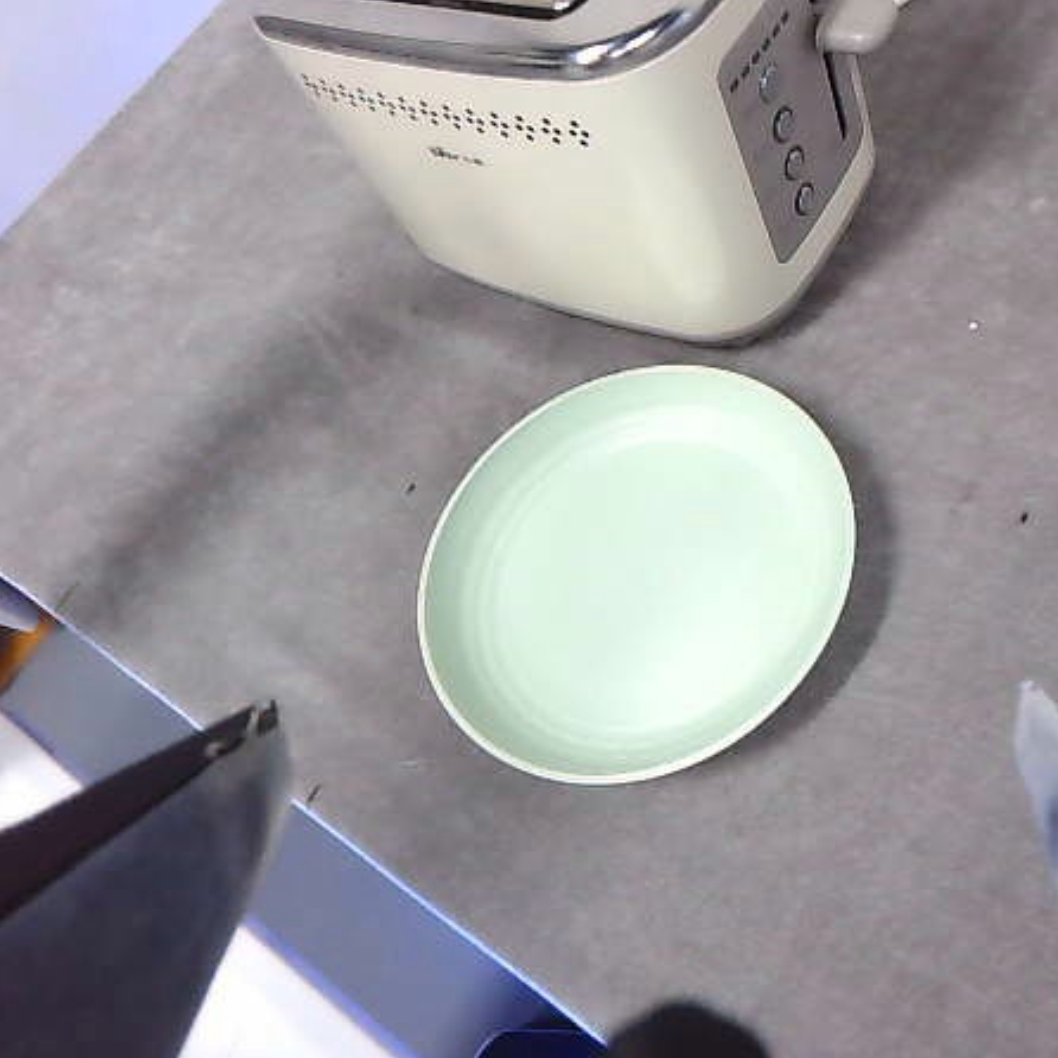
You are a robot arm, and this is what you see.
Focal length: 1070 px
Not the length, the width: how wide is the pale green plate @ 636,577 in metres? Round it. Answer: Approx. 0.20 metres.
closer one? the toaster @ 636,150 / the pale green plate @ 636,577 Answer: The toaster.
